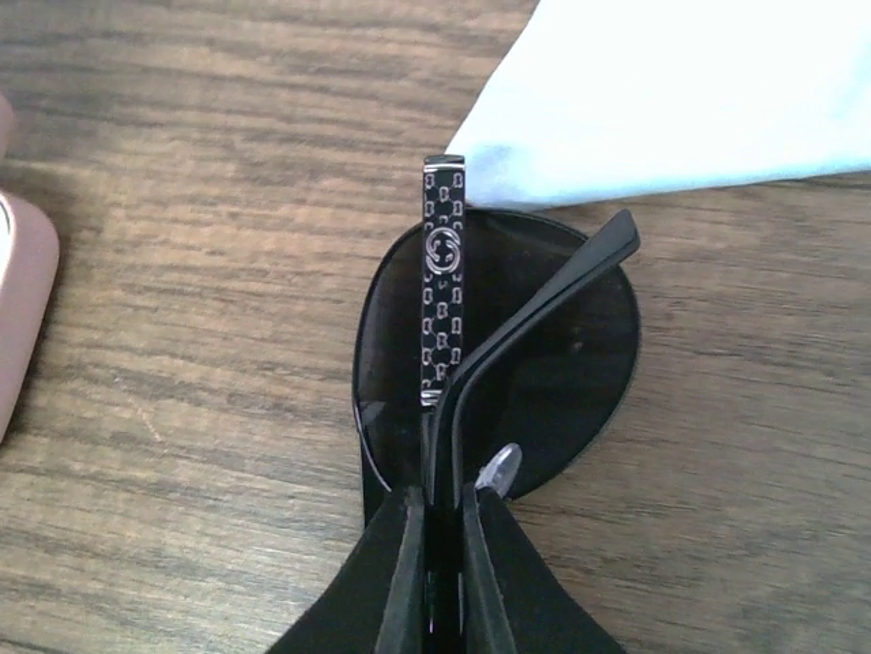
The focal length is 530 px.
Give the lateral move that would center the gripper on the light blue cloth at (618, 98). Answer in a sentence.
The off-center distance of the light blue cloth at (618, 98) from the gripper centerline is 1.6 in right.

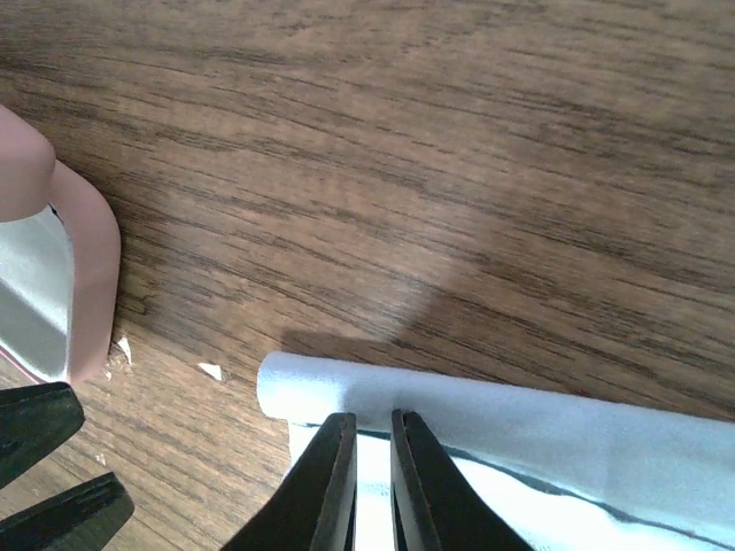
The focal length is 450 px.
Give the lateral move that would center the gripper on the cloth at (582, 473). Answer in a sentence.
The off-center distance of the cloth at (582, 473) from the gripper centerline is 1.7 in right.

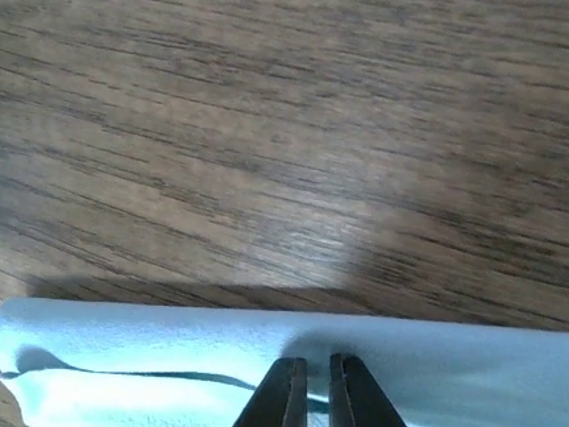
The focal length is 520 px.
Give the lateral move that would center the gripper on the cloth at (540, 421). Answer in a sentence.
The off-center distance of the cloth at (540, 421) from the gripper centerline is 1.4 in right.

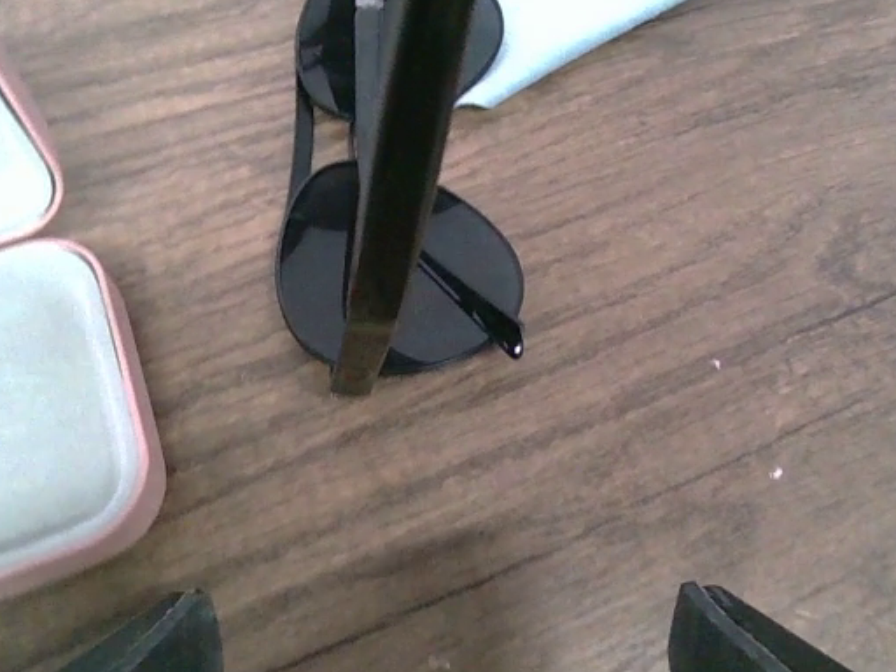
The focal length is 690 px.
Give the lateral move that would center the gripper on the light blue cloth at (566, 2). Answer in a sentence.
The off-center distance of the light blue cloth at (566, 2) from the gripper centerline is 1.4 in right.

